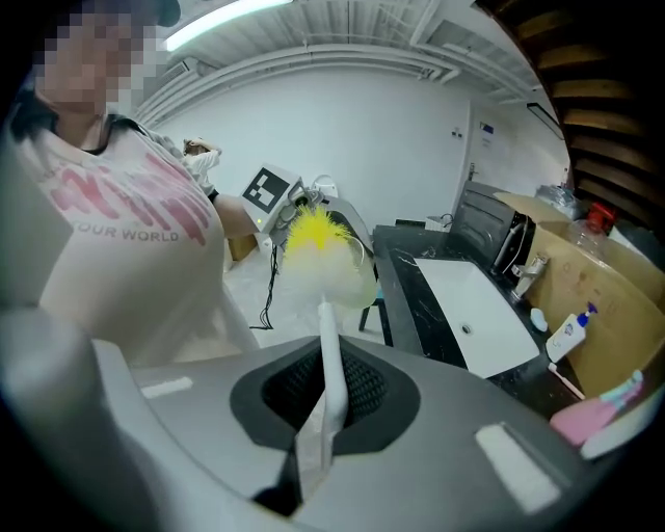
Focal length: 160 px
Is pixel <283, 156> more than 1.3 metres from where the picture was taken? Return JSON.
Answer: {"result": true}
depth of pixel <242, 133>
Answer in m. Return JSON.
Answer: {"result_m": 1.78}
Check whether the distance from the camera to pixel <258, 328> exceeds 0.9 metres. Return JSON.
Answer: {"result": true}
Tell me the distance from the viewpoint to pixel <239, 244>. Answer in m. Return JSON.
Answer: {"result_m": 1.85}
